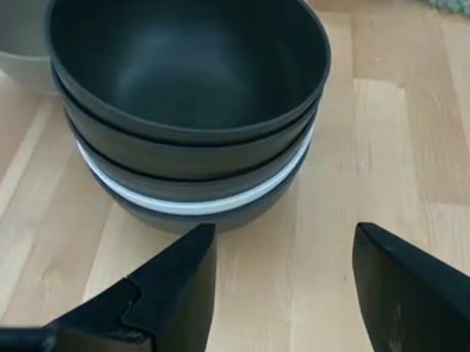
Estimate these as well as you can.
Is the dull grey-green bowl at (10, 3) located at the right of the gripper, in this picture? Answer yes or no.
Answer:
no
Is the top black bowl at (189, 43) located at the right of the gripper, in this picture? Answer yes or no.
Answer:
no
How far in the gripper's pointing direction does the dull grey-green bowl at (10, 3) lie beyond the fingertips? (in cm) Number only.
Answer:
31.6
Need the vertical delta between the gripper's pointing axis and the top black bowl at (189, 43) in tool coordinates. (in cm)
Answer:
2.9 up
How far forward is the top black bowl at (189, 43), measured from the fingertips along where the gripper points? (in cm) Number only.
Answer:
21.4
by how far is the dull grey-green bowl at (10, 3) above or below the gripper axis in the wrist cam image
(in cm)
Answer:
5.5 up
